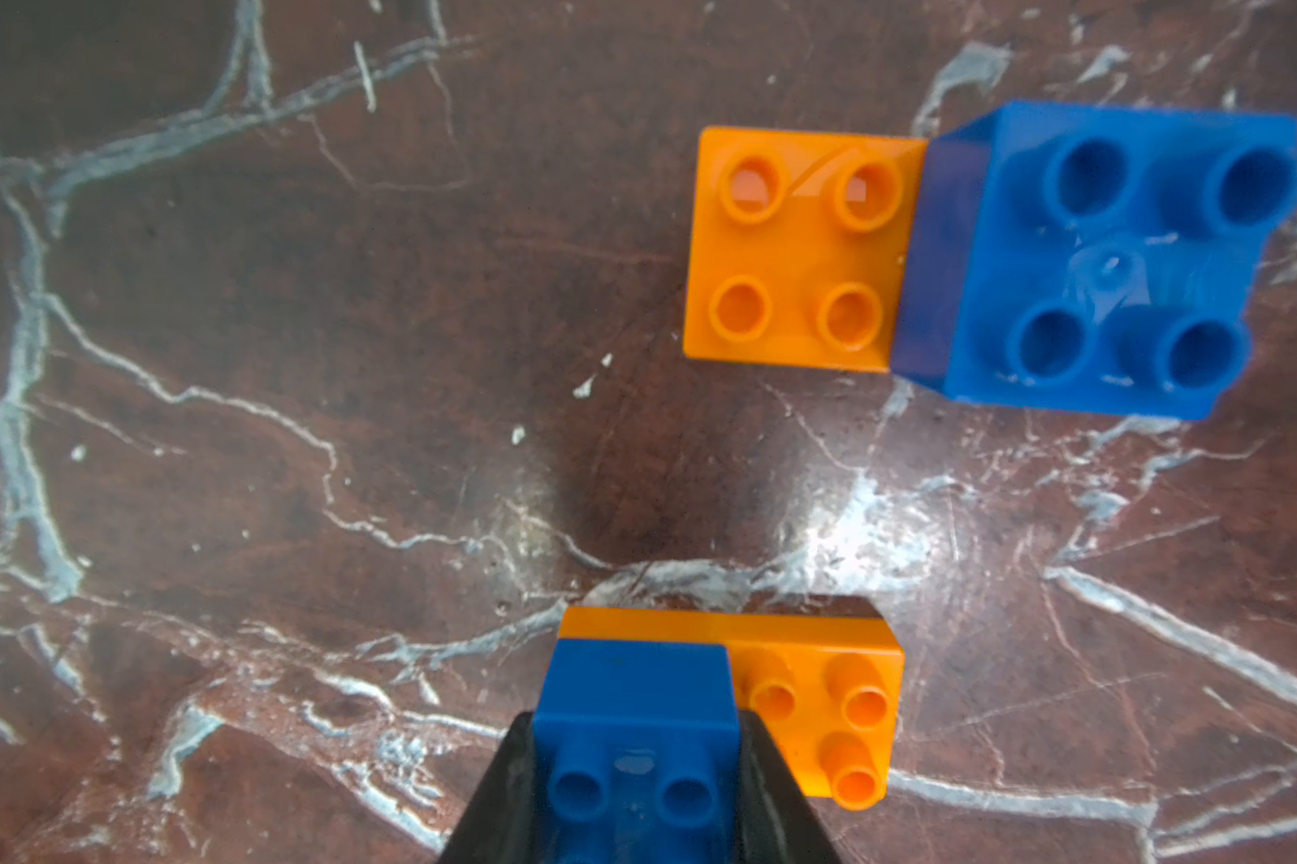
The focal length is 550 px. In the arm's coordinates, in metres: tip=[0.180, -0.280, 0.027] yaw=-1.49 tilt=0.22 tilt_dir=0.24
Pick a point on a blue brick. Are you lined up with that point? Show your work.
Blue brick: pixel (637, 789)
Going straight down, the gripper lands at: (633, 733)
Gap right in the image ≈ 0.001 m
Gap up in the image ≈ 0.002 m
Image right, in the arm's axes = (cos(yaw), sin(yaw)) = (cos(-1.49), sin(-1.49)) = (0.081, -0.997)
Image up, in the arm's axes = (-sin(yaw), cos(yaw)) = (0.997, 0.081)
Move = gap right × image right + gap up × image up = 0.001 × (0.081, -0.997) + 0.002 × (0.997, 0.081) = (0.002, -0.001) m
Goal = tip + move = (0.180, -0.280) + (0.002, -0.001) = (0.182, -0.281) m
Length of the move = √(0.002² + (-0.001)²) = 0.002 m
Lined up (within 0.02 m)? 0.002 < 0.02, so yes
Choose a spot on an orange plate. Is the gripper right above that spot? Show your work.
Orange plate: pixel (827, 680)
Going straight down, the gripper lands at: (633, 733)
Gap right in the image ≈ 0.035 m
Gap up in the image ≈ 0.007 m
Image right, in the arm's axes = (cos(yaw), sin(yaw)) = (cos(-1.49), sin(-1.49)) = (0.081, -0.997)
Image up, in the arm's axes = (-sin(yaw), cos(yaw)) = (0.997, 0.081)
Move = gap right × image right + gap up × image up = 0.035 × (0.081, -0.997) + 0.007 × (0.997, 0.081) = (0.010, -0.034) m
Goal = tip + move = (0.180, -0.280) + (0.010, -0.034) = (0.190, -0.314) m
Length of the move = √(0.010² + (-0.034)²) = 0.035 m
Lined up (within 0.02 m)? 0.035 ≥ 0.02, so no
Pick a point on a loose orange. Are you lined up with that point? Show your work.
Loose orange: pixel (791, 245)
Going straight down, the gripper lands at: (633, 733)
Gap right in the image ≈ 0.023 m
Gap up in the image ≈ 0.076 m
Image right, in the arm's axes = (cos(yaw), sin(yaw)) = (cos(-1.49), sin(-1.49)) = (0.081, -0.997)
Image up, in the arm's axes = (-sin(yaw), cos(yaw)) = (0.997, 0.081)
Move = gap right × image right + gap up × image up = 0.023 × (0.081, -0.997) + 0.076 × (0.997, 0.081) = (0.078, -0.017) m
Goal = tip + move = (0.180, -0.280) + (0.078, -0.017) = (0.258, -0.297) m
Length of the move = √(0.078² + (-0.017)²) = 0.080 m
Lined up (within 0.02 m)? 0.080 ≥ 0.02, so no
